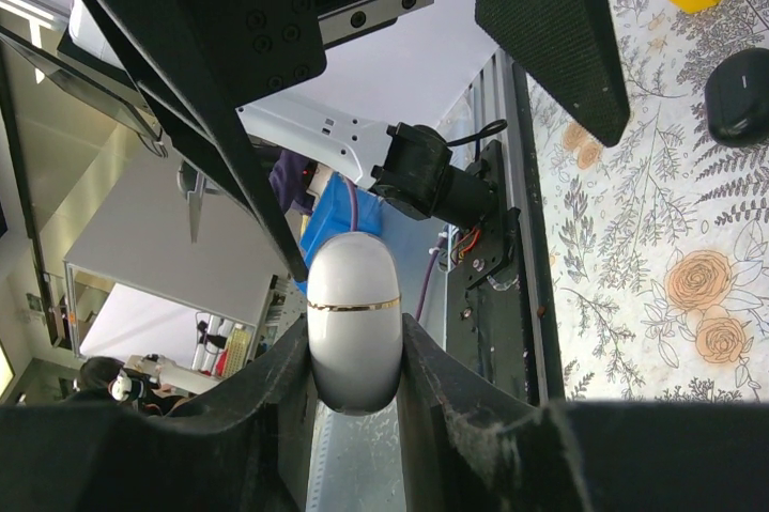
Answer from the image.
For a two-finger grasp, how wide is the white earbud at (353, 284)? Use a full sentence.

Width-wise, the white earbud at (353, 284) comes in at 0.8 in.

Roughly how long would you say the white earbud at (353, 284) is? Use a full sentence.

Measured along its longest side, the white earbud at (353, 284) is about 1.7 in.

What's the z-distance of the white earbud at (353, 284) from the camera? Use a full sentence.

The distance from the camera to the white earbud at (353, 284) is 4.0 in.

